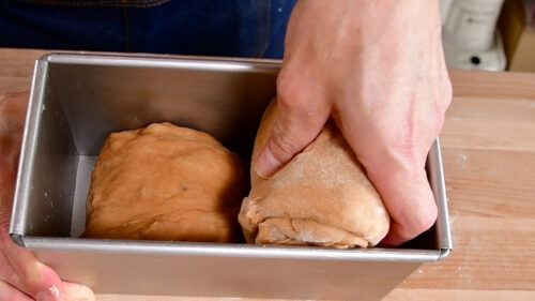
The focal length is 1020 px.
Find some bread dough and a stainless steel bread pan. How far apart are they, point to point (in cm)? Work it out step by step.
Bread dough: at (165, 187), depth ~ 53.7 cm
Stainless steel bread pan: at (196, 105), depth ~ 57.2 cm
Difference in the image plane ~ 4.7 cm
Depth difference = 57.2 - 53.7 = 3.5 cm
Straight-line distance = sqrt(difference in the image plane**2 + depth difference**2) = sqrt(4.7**2 + 3.5**2) = 5.9 cm
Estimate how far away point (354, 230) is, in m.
0.488
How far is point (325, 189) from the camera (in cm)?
49.3
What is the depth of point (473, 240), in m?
0.589
